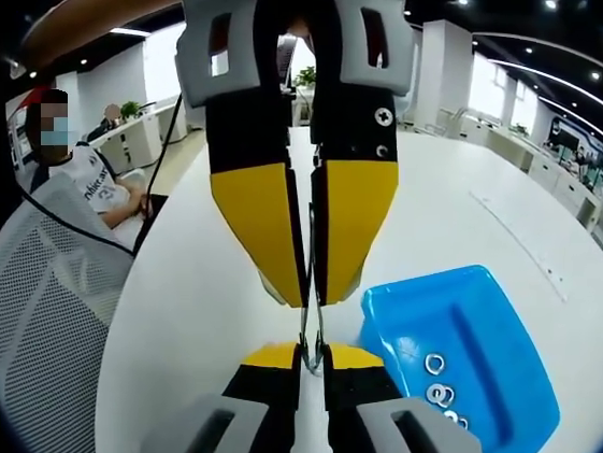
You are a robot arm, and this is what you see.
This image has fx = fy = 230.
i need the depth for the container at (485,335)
It's 13.0cm away.
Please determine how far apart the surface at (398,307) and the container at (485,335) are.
They're about 9.2cm apart.
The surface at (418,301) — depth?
15.2cm or so.
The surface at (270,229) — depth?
Roughly 6.2cm from the viewpoint.
